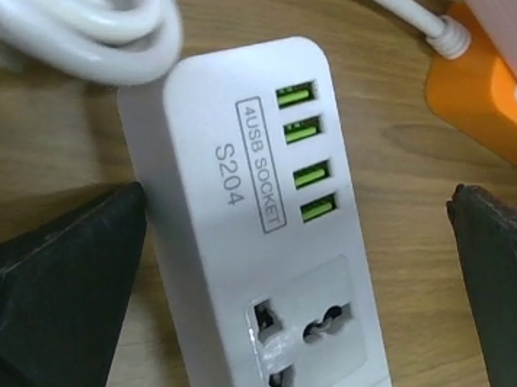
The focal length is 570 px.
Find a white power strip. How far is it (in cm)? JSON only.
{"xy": [235, 140], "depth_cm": 13.5}
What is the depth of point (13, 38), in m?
0.102
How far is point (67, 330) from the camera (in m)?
0.105
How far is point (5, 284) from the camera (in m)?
0.085
